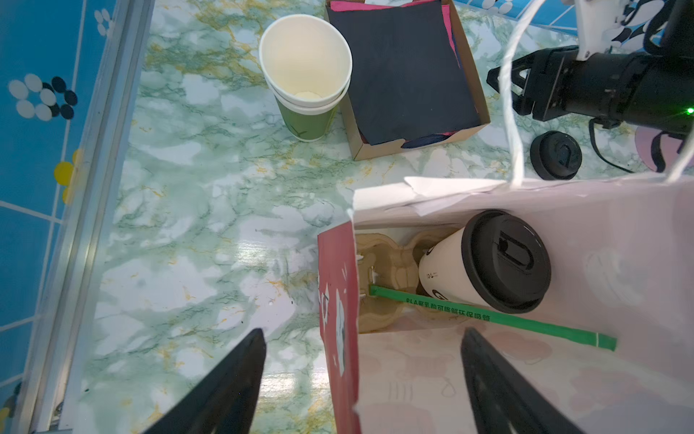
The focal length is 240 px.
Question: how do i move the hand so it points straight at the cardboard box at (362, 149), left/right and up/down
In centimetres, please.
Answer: right by 0.6 centimeters and up by 0.1 centimeters

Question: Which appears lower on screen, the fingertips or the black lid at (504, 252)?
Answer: the fingertips

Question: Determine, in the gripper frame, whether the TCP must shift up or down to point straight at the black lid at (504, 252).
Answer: down

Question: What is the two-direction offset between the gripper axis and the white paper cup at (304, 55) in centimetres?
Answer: left by 6.0 centimeters and up by 10.4 centimeters

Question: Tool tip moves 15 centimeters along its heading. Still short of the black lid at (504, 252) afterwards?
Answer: no

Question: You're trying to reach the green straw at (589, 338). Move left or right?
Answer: right

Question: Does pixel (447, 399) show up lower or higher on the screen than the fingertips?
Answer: lower

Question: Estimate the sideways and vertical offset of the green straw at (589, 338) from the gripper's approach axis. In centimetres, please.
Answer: right by 17.8 centimeters and down by 8.4 centimeters

